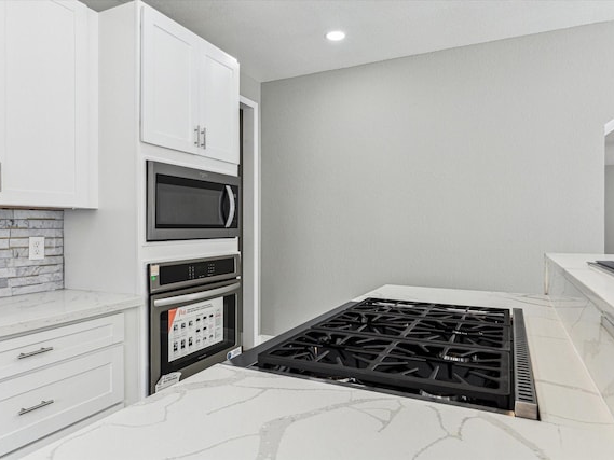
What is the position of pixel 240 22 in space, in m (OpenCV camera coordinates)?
(-0.42, -1.32, 2.78)

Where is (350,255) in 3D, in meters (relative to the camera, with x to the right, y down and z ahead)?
(0.35, 0.21, 3.58)

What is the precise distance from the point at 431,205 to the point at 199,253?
1.76m

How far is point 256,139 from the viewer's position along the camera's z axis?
12.7ft

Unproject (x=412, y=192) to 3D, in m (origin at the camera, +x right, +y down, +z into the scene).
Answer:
(0.81, -0.29, 3.35)

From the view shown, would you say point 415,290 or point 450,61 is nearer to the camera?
point 415,290

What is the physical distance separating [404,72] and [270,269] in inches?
78.2

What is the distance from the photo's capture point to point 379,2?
2.56 metres

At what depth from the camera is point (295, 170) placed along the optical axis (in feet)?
12.5

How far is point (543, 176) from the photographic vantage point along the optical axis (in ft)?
9.58

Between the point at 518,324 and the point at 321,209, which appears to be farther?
the point at 321,209

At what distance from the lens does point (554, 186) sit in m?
2.89

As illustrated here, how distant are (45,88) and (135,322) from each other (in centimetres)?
111

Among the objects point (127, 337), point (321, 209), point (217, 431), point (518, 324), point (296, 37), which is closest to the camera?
point (217, 431)

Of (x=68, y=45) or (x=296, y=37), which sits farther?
(x=296, y=37)

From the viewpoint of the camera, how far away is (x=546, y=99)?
9.52ft

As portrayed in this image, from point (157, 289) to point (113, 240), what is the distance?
32cm

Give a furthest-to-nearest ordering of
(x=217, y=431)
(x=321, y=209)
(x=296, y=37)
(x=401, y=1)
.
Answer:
(x=321, y=209) > (x=296, y=37) > (x=401, y=1) > (x=217, y=431)

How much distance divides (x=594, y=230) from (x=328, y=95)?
219cm

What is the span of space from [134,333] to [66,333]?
1.18 feet

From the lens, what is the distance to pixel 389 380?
79 centimetres

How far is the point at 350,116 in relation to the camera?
11.7 ft

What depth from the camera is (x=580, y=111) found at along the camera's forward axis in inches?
111
